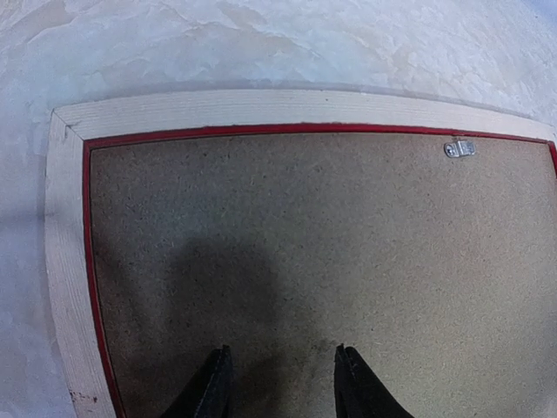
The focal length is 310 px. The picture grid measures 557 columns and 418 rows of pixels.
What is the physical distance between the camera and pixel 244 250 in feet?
0.349

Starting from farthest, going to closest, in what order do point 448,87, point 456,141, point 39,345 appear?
point 448,87 → point 456,141 → point 39,345

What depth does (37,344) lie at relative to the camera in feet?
0.286

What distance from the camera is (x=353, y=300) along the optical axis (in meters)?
0.113

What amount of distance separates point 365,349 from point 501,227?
0.108 meters

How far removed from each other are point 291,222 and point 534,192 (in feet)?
0.589

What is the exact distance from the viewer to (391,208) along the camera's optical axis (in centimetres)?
12.4

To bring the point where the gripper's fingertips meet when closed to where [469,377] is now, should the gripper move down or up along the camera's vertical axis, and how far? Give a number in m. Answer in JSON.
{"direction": "down", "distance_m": 0.036}

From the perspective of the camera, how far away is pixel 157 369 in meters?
0.091

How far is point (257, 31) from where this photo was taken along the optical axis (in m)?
0.137

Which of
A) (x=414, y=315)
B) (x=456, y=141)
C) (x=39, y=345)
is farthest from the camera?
(x=456, y=141)

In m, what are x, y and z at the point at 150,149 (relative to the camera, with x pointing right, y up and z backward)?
(-0.047, 0.022, -0.103)

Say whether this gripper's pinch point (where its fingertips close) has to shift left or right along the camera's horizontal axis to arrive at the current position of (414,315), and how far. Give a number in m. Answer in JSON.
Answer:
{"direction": "right", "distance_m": 0.057}

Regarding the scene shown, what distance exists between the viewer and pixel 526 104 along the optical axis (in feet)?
0.662

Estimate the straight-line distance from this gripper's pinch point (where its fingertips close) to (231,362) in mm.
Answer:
17

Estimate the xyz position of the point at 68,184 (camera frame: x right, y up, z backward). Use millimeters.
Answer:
(-70, 9, -86)

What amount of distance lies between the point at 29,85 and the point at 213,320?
135 mm

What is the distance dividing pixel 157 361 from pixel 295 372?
50 millimetres

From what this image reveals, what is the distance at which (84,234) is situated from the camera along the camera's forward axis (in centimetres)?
8.6

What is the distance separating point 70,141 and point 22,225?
0.044 metres

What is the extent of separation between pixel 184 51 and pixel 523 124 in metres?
0.218

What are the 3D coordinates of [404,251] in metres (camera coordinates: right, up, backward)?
(0.053, -0.018, -0.122)

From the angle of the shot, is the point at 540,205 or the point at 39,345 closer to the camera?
the point at 39,345

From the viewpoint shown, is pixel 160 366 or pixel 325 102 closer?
pixel 160 366

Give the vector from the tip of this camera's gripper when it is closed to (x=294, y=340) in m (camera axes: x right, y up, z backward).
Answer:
(0.004, 0.004, -0.011)

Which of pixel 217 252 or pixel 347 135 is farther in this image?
pixel 347 135

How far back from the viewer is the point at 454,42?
184 millimetres
